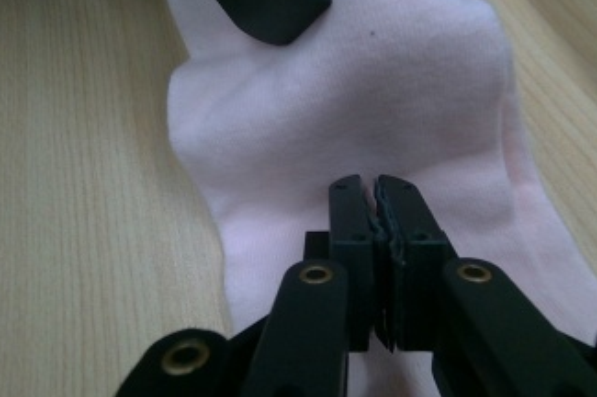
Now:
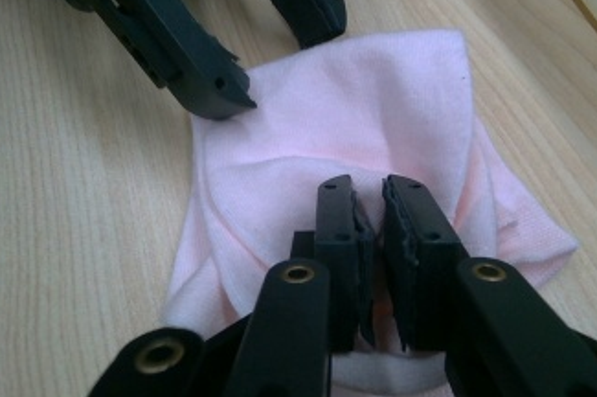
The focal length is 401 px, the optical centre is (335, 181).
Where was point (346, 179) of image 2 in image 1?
moved
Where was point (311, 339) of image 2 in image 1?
on the gripper
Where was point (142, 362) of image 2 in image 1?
on the gripper
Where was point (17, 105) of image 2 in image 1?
[69, 217]
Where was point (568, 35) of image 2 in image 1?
out of view
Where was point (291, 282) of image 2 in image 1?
on the gripper
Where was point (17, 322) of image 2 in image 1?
out of view
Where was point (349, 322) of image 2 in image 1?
on the gripper
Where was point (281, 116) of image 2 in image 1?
hidden
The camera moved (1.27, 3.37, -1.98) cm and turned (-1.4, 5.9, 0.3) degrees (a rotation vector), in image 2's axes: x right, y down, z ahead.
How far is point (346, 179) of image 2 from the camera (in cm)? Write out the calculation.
Match in image 1: it moved, so can't triangulate
Depth ≈ 9.4 cm
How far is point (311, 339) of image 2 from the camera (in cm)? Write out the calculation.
Match in image 1: it moves with the camera, so can't triangulate
Depth ≈ 5.2 cm
